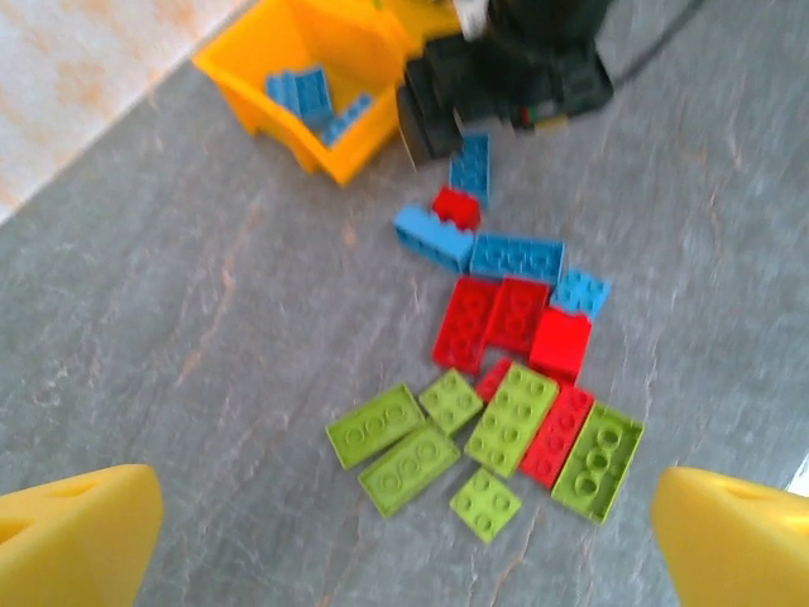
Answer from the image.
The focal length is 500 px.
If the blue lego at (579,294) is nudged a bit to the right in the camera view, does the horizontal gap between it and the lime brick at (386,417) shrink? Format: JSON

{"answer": "no"}

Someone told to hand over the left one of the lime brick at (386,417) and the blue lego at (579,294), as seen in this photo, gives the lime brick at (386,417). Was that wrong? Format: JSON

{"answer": "no"}

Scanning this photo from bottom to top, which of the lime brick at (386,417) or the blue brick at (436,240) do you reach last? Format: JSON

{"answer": "the blue brick"}

